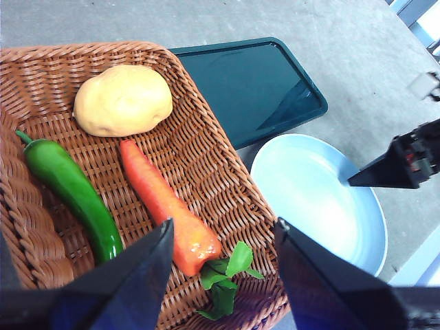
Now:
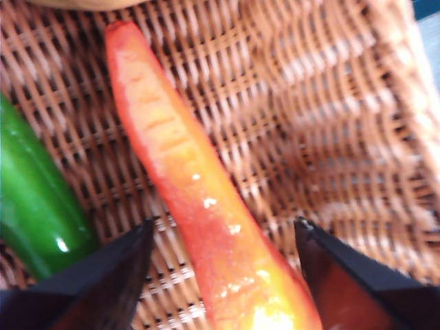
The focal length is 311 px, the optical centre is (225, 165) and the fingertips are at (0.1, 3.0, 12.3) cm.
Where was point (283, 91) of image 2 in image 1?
[189, 168]
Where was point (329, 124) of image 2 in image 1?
[208, 175]
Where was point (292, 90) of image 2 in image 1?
[193, 166]
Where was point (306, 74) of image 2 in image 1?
[197, 159]
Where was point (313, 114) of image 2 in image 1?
[202, 173]
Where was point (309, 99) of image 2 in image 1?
[199, 168]
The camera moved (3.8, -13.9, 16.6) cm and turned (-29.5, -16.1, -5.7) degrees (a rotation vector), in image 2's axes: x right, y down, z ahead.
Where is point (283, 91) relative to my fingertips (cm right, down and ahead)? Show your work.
Match in image 1: (189, 168)
Lens distortion: small
With the camera's turn undone = (189, 168) rotated by (29.5, 16.1, 5.7) degrees = (289, -8)
Parallax in y = -8 - 91 = -99 px
Pixels from centre = -8 - 165 = -173 px
Depth = (focal length * move down - pixels from centre * move ahead) / parallax = (311 * (-13.9) - (-173) * 16.6) / (-99) = (-4322.9 - (-2871.8)) / (-99) = -1451.1 / (-99) = 14.7 cm
Right of the camera = (x - centre x) * depth / focal length = (283 - 225) * 14.7 / 311 = 2.7 cm
Down from the camera = (y - centre y) * depth / focal length = (91 - 165) * 14.7 / 311 = -3.5 cm
Offset = (right, down, depth) - fingertips = (2.7, -3.5, 14.7) - (0.1, 3.0, 12.3) = (2.6, -6.5, 2.4) cm
Between the fingers? no
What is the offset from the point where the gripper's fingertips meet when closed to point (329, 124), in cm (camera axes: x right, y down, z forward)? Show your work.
Match in image 1: (208, 175)
Lens distortion: small
With the camera's turn undone = (208, 175) rotated by (29.5, 16.1, 5.7) degrees = (310, 2)
Parallax in y = 2 - 124 = -122 px
Pixels from centre = 2 - 165 = -163 px
Depth = (focal length * move down - pixels from centre * move ahead) / parallax = (311 * (-13.9) - (-163) * 16.6) / (-122) = (-4322.9 - (-2705.8)) / (-122) = -1617.1 / (-122) = 13.3 cm
Right of the camera = (x - centre x) * depth / focal length = (329 - 225) * 13.3 / 311 = 4.4 cm
Down from the camera = (y - centre y) * depth / focal length = (124 - 165) * 13.3 / 311 = -1.8 cm
Offset = (right, down, depth) - fingertips = (4.4, -1.8, 13.3) - (0.1, 3.0, 12.3) = (4.3, -4.8, 1.0) cm
Between the fingers? no
